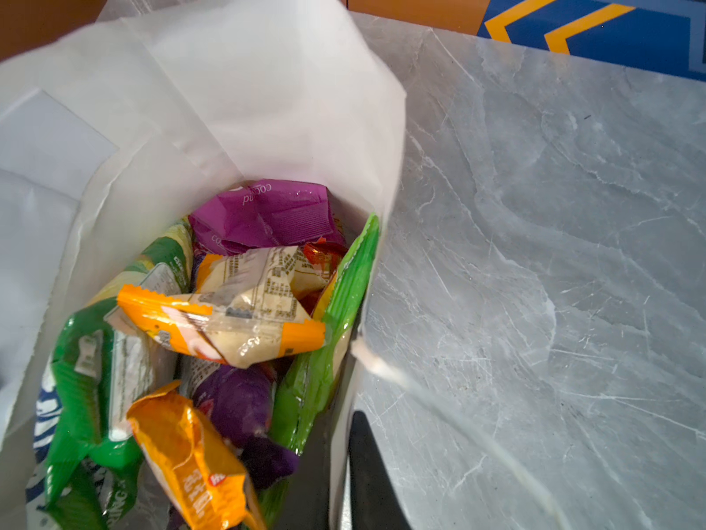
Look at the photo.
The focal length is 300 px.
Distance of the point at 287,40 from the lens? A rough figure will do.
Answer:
Roughly 11 cm.
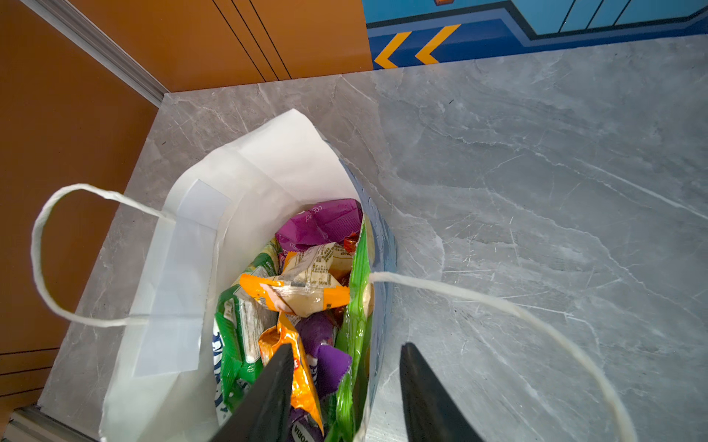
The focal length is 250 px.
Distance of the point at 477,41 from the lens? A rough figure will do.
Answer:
Roughly 45 cm.
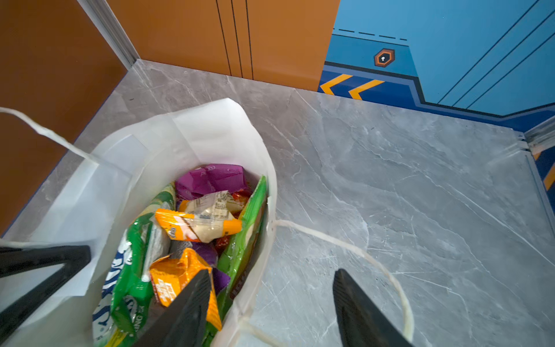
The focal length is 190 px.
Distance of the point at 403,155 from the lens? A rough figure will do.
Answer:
Roughly 48 cm.
